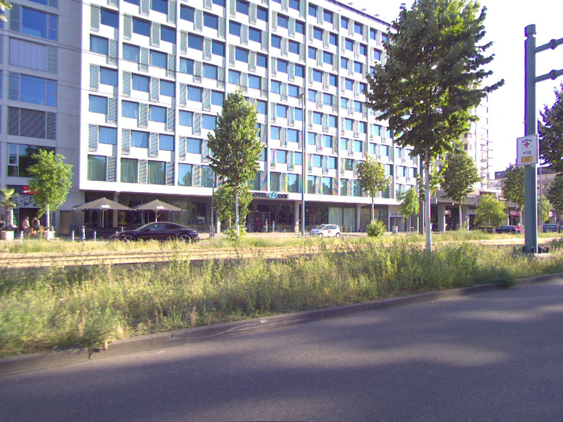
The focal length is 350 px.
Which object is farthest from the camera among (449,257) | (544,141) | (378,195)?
(378,195)

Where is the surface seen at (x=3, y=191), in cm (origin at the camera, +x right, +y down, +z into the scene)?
(-2162, -144, 2612)

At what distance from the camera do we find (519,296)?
6.72 metres

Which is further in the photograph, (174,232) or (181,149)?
(181,149)

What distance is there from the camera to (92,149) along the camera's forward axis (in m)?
32.7

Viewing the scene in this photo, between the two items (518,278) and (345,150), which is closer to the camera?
(518,278)

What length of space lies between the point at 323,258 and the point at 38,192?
84.5ft

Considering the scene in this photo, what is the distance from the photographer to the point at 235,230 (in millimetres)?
18315

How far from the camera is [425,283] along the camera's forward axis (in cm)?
690

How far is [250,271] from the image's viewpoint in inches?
257

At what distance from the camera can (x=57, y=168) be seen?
992 inches

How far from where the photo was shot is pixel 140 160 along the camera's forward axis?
3526cm

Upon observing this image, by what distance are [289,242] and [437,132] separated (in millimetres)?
10687

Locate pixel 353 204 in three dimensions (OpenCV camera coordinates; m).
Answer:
(10.99, -1.04, 53.82)

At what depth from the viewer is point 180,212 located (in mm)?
47539

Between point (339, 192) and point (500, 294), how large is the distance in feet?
143

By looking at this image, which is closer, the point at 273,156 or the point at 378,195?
the point at 273,156

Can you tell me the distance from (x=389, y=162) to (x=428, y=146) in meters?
48.7

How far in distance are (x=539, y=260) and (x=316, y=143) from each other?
3868 cm

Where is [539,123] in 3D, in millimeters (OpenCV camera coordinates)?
(11039, -3596, 15268)

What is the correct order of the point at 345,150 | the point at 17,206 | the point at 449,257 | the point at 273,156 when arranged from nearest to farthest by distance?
the point at 449,257, the point at 17,206, the point at 273,156, the point at 345,150

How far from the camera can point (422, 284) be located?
685 cm

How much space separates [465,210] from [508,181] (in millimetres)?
28253
